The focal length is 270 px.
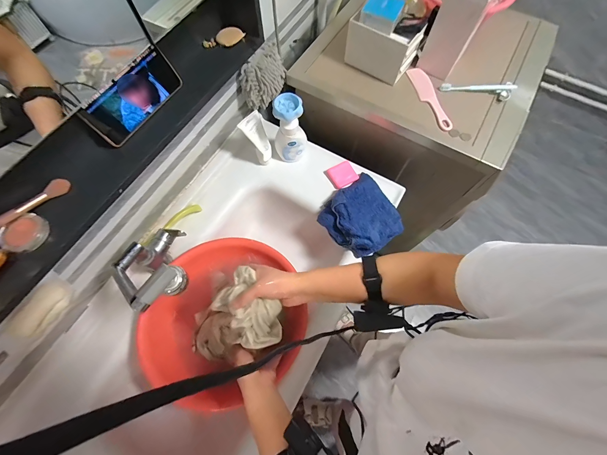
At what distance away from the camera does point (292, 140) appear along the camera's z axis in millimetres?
706

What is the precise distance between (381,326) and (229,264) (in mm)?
455

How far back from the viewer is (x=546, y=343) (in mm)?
201

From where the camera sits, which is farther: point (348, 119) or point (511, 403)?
point (348, 119)

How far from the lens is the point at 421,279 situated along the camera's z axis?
0.39m

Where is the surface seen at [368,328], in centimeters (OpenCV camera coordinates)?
(9.6, 14.9, 39.8)

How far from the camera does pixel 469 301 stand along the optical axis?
0.996 ft

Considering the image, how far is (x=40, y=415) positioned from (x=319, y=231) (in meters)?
0.80

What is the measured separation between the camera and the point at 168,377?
0.57 metres

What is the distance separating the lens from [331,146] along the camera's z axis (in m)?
0.88

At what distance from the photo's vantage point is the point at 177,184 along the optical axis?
688mm

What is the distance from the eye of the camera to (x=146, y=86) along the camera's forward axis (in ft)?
1.47

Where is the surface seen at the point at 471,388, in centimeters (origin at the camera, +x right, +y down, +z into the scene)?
(15.0, 14.4, 24.1)

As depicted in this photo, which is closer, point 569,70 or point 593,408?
point 593,408

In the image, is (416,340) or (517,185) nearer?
(416,340)

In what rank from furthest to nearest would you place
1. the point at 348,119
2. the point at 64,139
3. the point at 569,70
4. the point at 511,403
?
the point at 569,70
the point at 348,119
the point at 64,139
the point at 511,403

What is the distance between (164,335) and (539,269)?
2.254 ft

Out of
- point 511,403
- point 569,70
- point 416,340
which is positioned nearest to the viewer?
point 511,403

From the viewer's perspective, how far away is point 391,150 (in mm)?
787

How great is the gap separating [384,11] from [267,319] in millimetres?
709

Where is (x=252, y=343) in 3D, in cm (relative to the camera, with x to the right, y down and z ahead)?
(-8.7, 20.0, 46.3)

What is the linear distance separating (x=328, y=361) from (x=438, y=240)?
3.001ft

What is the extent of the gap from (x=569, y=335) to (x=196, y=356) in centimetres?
68.6
